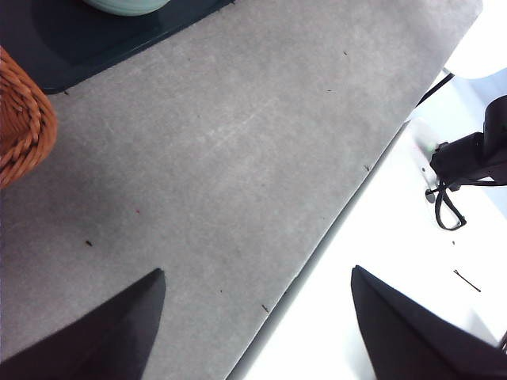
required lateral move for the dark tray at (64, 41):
left
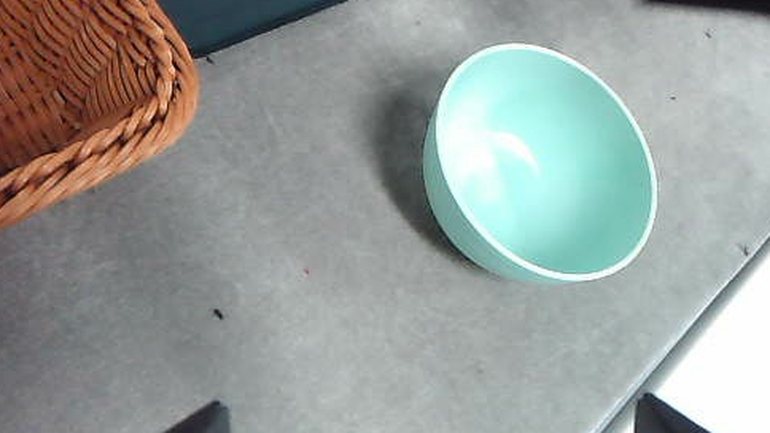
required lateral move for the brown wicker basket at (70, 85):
left
